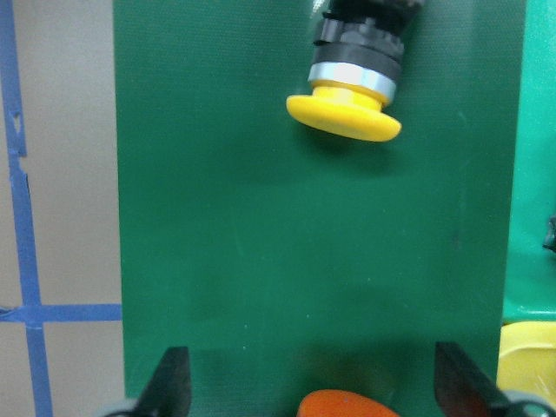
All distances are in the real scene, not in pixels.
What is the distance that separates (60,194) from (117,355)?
0.317ft

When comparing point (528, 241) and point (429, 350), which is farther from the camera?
point (528, 241)

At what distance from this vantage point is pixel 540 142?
0.729 feet

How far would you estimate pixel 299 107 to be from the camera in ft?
0.449

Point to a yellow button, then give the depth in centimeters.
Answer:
(347, 109), 13.2 centimeters

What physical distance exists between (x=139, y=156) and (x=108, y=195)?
3.28 inches

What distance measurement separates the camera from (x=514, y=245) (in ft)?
0.751

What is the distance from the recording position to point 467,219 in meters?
0.154

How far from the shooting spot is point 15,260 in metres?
0.223

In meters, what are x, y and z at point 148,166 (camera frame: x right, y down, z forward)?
(-0.049, -0.016, 0.150)

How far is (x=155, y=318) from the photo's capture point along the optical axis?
15.6 cm

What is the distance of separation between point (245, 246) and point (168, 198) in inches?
1.34

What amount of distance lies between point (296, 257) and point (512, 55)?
10.9 cm

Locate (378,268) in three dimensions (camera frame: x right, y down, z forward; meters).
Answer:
(0.038, 0.023, 0.156)

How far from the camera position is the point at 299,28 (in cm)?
14.5

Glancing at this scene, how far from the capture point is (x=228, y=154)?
0.150 meters

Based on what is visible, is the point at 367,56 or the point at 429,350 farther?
the point at 429,350
